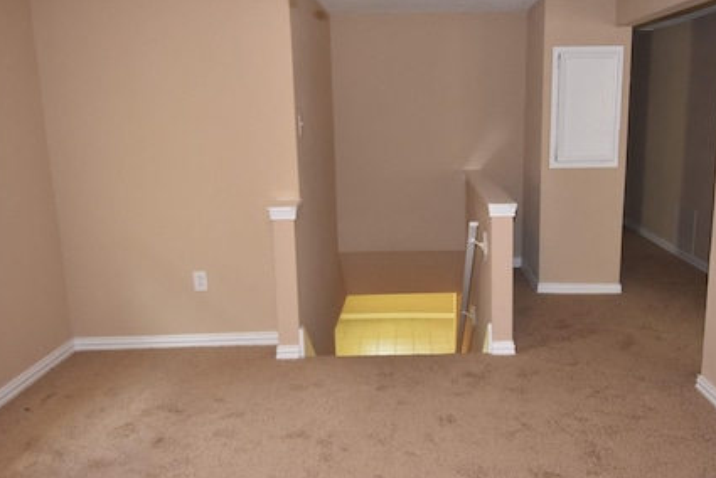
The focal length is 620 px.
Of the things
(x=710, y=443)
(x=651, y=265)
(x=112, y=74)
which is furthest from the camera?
(x=651, y=265)

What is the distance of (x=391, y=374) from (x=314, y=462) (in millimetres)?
882

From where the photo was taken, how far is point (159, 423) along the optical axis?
3.10 meters

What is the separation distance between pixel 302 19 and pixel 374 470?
2.87m

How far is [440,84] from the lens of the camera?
538 centimetres

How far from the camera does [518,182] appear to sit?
5460 millimetres

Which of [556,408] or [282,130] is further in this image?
[282,130]

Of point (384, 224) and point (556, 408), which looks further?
point (384, 224)

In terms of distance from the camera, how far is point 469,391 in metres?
3.22

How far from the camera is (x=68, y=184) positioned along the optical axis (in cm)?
385

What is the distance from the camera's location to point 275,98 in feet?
12.2

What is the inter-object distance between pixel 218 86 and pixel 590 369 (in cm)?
270

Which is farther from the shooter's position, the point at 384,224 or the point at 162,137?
the point at 384,224

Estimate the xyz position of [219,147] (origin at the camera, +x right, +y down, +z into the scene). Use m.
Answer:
(-0.82, -0.55, 3.79)

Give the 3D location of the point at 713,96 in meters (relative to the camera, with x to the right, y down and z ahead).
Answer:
(3.10, -1.24, 5.12)

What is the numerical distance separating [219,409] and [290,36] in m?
2.12

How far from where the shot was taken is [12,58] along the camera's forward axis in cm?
347

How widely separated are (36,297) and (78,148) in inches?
34.8

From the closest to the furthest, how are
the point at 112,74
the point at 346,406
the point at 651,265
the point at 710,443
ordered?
1. the point at 710,443
2. the point at 346,406
3. the point at 112,74
4. the point at 651,265

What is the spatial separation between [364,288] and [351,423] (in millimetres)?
3033

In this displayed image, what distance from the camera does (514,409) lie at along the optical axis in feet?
9.86

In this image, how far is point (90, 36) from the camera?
3.66m

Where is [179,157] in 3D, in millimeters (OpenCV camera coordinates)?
(-1062, -493, 3804)
